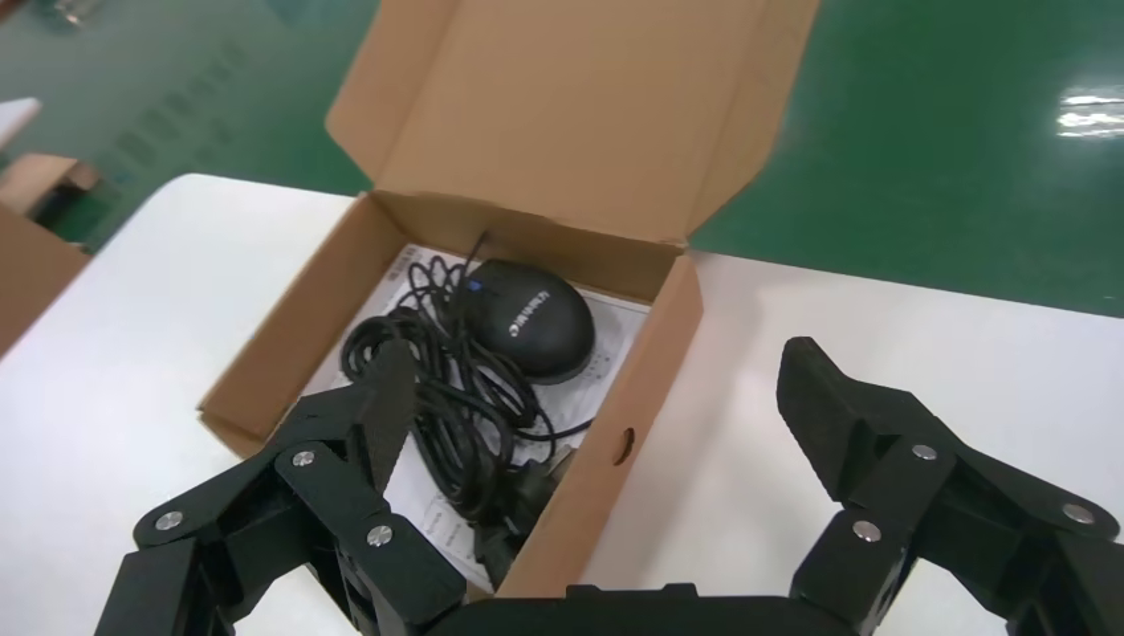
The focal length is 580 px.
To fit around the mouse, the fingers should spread 1.9 inches.
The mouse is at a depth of 11.2 inches.
